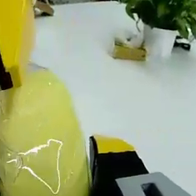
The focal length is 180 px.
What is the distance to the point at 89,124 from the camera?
0.420 m

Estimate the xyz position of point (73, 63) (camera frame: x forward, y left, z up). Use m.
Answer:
(0.636, 0.088, 0.129)

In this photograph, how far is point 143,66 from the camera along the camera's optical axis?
2.124 feet

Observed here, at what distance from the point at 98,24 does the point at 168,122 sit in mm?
793

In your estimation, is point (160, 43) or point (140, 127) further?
point (160, 43)

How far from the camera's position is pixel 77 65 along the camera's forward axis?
62.6 cm

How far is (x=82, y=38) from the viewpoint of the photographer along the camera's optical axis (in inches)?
32.44

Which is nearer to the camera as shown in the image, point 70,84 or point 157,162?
point 157,162

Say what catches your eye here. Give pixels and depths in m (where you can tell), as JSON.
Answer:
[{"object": "white pot", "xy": [159, 42], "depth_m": 0.643}, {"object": "white desk", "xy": [188, 105]}]

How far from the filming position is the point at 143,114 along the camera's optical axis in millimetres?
456

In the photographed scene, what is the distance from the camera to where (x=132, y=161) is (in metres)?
0.092

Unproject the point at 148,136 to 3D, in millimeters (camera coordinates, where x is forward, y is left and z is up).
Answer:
(404, -125, -93)

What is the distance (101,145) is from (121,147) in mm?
12

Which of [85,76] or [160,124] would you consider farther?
[85,76]

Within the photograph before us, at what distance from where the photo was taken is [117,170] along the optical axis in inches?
3.34

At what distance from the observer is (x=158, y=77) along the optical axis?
592mm

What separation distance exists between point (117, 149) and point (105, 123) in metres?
0.326

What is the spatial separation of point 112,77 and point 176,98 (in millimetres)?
221
